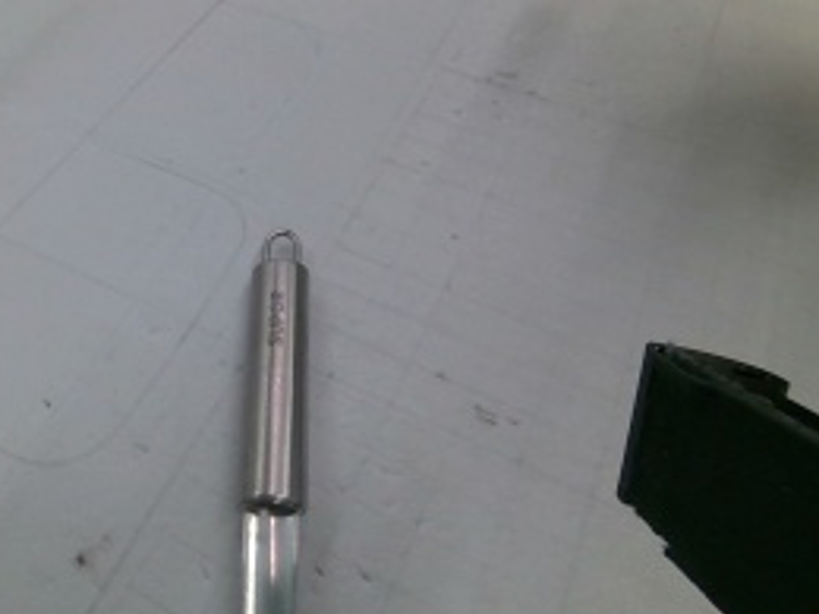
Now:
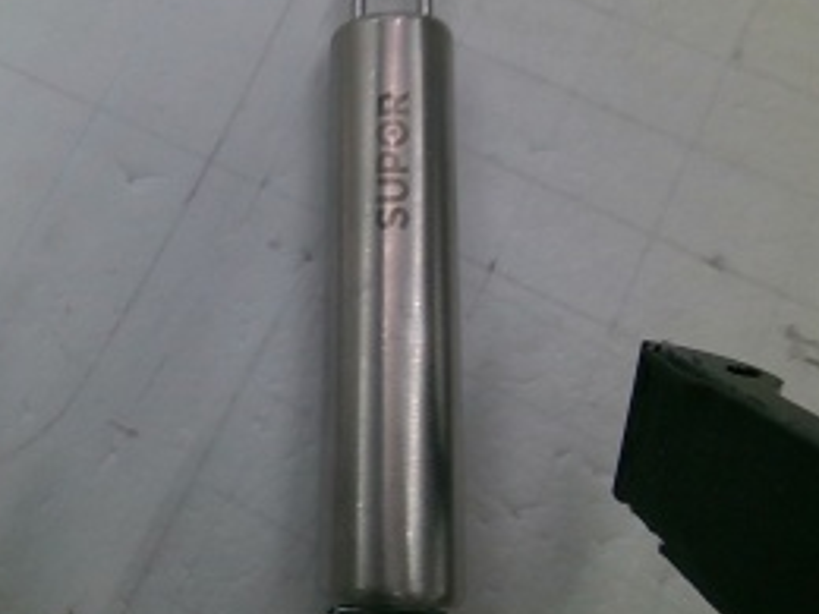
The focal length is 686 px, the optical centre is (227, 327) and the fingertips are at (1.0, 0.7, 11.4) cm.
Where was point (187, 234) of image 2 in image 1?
[179, 357]
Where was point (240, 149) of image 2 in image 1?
[208, 319]
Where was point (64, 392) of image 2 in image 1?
[111, 429]
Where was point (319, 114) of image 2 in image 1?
[246, 304]
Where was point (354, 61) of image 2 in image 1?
[262, 279]
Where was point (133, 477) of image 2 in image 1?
[145, 470]
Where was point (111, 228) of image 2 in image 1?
[141, 353]
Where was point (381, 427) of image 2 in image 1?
[269, 429]
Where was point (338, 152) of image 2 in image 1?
[254, 319]
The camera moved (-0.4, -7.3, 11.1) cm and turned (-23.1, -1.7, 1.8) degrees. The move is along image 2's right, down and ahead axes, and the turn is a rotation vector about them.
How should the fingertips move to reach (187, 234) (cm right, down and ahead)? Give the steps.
In image 1: (179, 357)
Lens distortion: small
Without the rotation = (179, 357) rotated by (23.1, 1.7, -1.8) degrees = (194, 71)
Parallax in y = 71 - 234 = -163 px
Pixels from centre = 71 - 327 = -256 px
Depth = (focal length · move down - pixels from centre · move ahead) / parallax = (686 · (-7.3) - (-256) · 11.1) / (-163) = (-5007.8 - (-2841.6)) / (-163) = -2166.2 / (-163) = 13.3 cm
Right of the camera = (x - centre x) · depth / focal length = (187 - 227) · 13.3 / 686 = -0.8 cm
Down from the camera = (y - centre y) · depth / focal length = (234 - 327) · 13.3 / 686 = -1.8 cm
From the fingertips = (right, down, depth) - fingertips = (-0.8, -1.8, 13.3) - (1.0, 0.7, 11.4) = (-1.8, -2.5, 1.9) cm
Between the fingers? no
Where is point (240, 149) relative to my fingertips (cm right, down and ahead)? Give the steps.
In image 1: (208, 319)
Lens distortion: small
Without the rotation = (208, 319) rotated by (23.1, 1.7, -1.8) degrees = (223, 25)
Parallax in y = 25 - 149 = -124 px
Pixels from centre = 25 - 327 = -302 px
Depth = (focal length · move down - pixels from centre · move ahead) / parallax = (686 · (-7.3) - (-302) · 11.1) / (-124) = (-5007.8 - (-3352.2)) / (-124) = -1655.6 / (-124) = 13.4 cm
Right of the camera = (x - centre x) · depth / focal length = (240 - 227) · 13.4 / 686 = 0.3 cm
Down from the camera = (y - centre y) · depth / focal length = (149 - 327) · 13.4 / 686 = -3.5 cm
From the fingertips = (right, down, depth) - fingertips = (0.3, -3.5, 13.4) - (1.0, 0.7, 11.4) = (-0.7, -4.2, 2.0) cm
Between the fingers? no
